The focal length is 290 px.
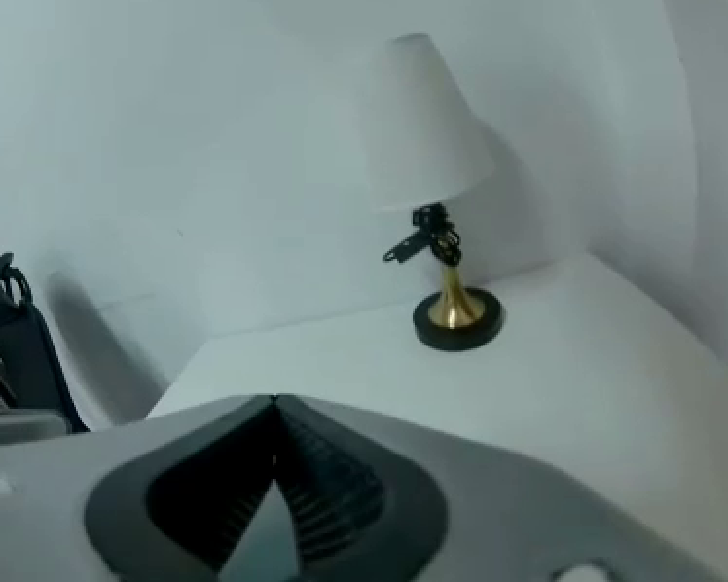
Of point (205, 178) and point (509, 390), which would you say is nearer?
point (509, 390)

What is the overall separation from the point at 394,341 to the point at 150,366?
763 millimetres

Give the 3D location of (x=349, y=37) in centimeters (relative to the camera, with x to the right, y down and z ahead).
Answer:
(0.3, -39.4, 37.1)

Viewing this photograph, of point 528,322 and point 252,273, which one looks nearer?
point 528,322

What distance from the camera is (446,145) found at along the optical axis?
0.30 m

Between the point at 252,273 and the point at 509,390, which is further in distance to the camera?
the point at 252,273

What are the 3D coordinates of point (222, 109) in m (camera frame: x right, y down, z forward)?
(-0.239, -0.326, 0.422)

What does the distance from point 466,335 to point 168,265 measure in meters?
0.62

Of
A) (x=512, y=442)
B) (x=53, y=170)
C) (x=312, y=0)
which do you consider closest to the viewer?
(x=512, y=442)

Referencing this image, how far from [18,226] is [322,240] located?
1.12 metres

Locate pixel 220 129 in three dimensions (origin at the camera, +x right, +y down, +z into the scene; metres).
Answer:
(-0.249, -0.295, 0.439)

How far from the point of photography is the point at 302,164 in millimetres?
471

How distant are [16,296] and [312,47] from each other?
3.705 ft

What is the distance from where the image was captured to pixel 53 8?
24.8 cm

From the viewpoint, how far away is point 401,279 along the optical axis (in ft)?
1.84

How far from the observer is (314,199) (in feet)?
1.64

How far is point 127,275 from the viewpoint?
1.993 feet

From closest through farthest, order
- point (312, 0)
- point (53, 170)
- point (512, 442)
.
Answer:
point (512, 442) < point (312, 0) < point (53, 170)

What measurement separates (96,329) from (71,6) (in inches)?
38.77

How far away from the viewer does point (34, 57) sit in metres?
0.30

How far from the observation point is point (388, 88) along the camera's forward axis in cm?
27.9

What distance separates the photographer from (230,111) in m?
0.42

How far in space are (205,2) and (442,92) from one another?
0.46m
